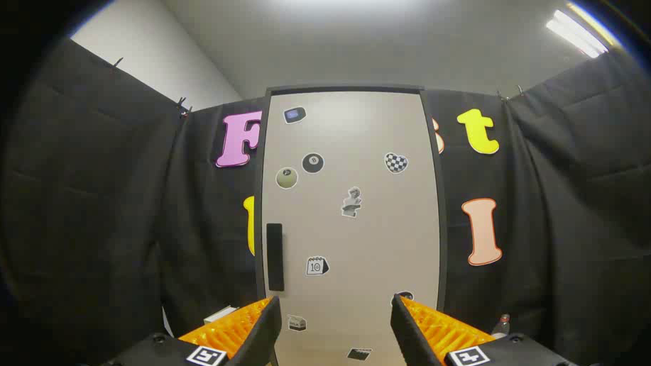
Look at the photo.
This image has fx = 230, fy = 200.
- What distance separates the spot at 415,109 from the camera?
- 0.474 meters
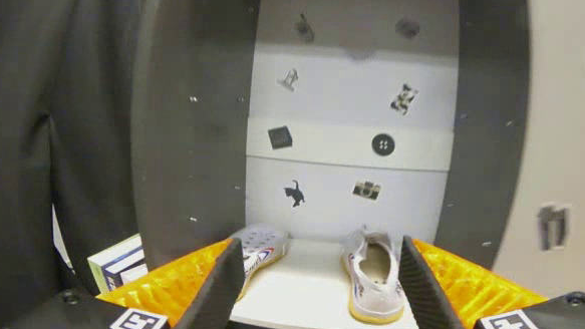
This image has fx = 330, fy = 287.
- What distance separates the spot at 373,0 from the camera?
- 0.476 meters
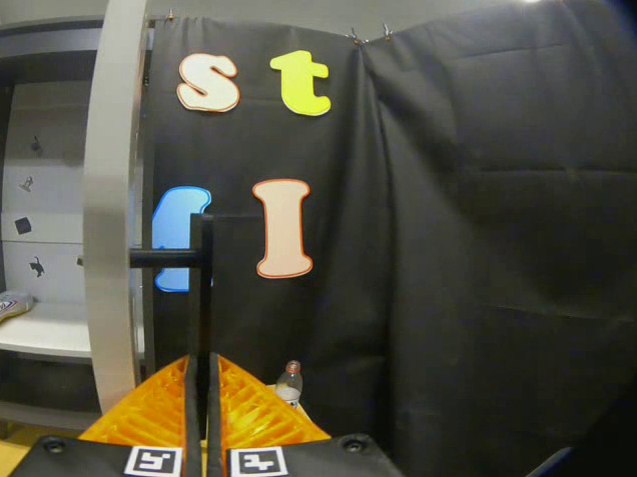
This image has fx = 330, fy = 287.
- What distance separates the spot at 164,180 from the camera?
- 0.694 meters
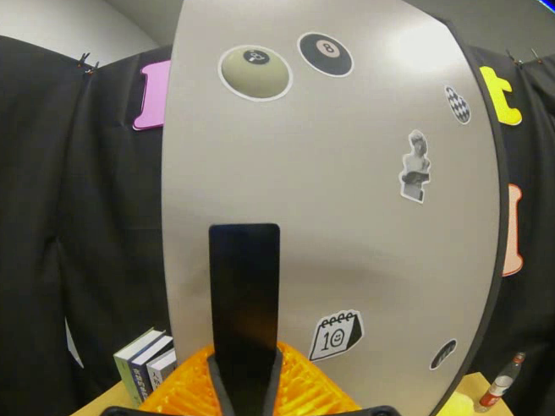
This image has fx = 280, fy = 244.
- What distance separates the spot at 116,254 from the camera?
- 0.736 meters
